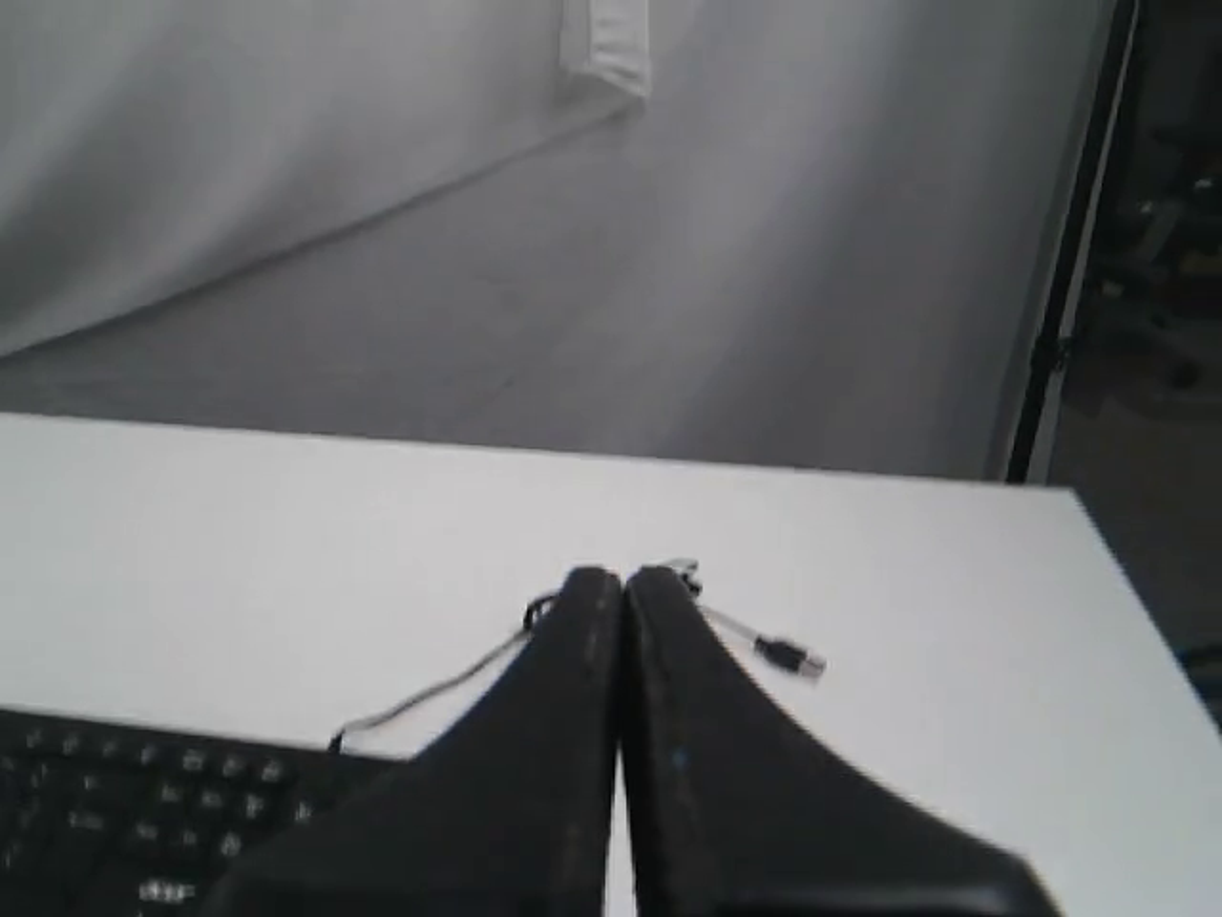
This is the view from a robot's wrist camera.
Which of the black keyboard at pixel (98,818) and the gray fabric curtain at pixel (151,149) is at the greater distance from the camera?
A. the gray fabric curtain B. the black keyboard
A
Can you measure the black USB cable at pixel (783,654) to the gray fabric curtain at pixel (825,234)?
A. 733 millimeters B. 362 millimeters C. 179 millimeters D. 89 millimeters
A
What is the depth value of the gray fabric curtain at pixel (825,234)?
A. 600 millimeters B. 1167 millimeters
B
